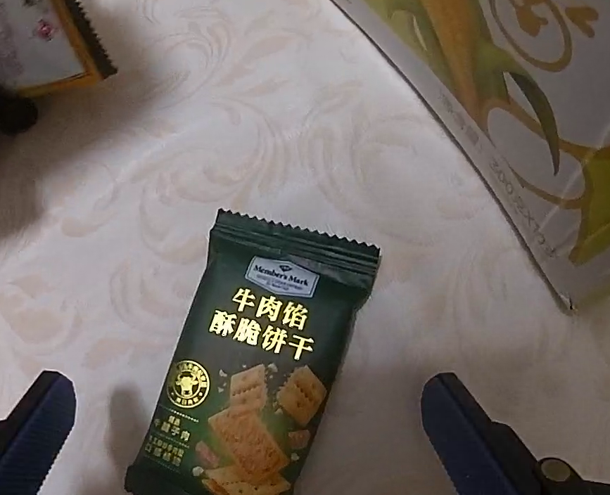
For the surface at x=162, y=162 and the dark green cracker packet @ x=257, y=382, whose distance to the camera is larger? the surface at x=162, y=162
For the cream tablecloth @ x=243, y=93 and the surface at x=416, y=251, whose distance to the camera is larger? the cream tablecloth @ x=243, y=93
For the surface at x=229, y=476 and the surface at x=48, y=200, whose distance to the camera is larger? the surface at x=48, y=200
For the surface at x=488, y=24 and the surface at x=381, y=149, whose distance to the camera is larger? the surface at x=381, y=149
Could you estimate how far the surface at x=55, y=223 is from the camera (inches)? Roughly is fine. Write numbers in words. six inches
